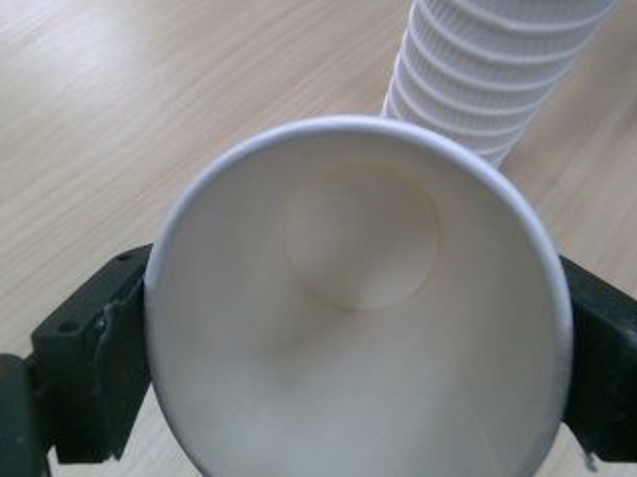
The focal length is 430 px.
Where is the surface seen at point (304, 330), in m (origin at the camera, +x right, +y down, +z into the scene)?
(-0.004, 0.025, 0.119)

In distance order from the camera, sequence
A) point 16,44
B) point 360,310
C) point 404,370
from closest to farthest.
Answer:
point 404,370 < point 360,310 < point 16,44

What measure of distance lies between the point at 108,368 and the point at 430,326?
7.6 centimetres

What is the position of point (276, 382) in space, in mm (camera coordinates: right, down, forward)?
(-10, 33, 98)

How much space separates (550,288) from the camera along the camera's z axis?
7.1 centimetres

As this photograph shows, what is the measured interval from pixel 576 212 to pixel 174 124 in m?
0.247

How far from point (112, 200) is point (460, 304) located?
0.683 feet

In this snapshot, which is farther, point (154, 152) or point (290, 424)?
point (154, 152)

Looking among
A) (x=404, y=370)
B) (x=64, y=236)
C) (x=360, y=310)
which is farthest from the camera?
(x=64, y=236)

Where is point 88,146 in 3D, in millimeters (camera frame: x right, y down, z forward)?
(-140, -56, 255)

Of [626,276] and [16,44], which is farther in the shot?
[16,44]

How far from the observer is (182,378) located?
0.082m

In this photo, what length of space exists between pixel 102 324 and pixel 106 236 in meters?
0.186

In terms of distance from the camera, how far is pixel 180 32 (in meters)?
0.307

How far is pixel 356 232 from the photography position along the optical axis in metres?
0.123

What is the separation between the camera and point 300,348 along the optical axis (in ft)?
0.367

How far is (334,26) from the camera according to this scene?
1.051ft

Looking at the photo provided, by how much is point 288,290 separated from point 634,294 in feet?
0.693

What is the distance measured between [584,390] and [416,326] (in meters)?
0.048

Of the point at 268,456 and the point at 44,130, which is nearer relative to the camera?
the point at 268,456

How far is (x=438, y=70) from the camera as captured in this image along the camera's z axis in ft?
0.650

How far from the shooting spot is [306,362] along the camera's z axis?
108 mm

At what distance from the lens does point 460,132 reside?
22.0 centimetres
